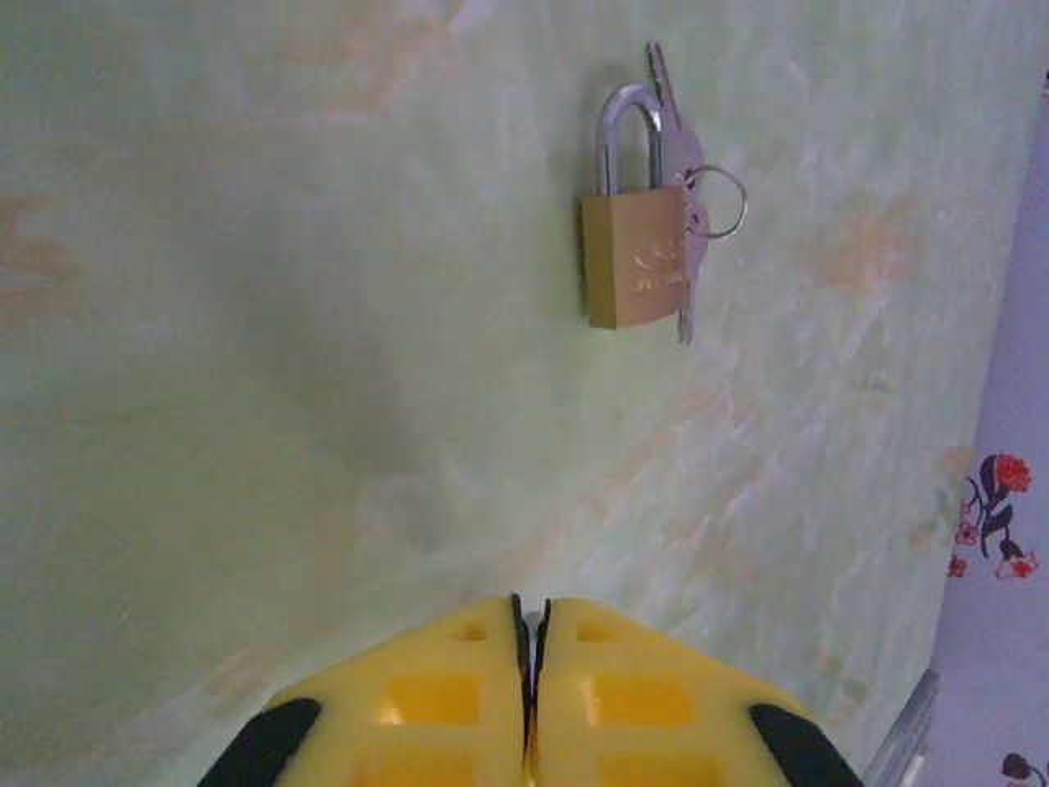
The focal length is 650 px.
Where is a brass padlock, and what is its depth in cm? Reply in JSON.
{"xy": [635, 271], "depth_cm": 11.8}
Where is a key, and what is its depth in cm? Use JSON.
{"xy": [682, 154], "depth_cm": 13.5}
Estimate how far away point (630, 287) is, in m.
0.118
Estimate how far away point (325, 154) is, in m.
0.082
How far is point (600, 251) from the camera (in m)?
0.115
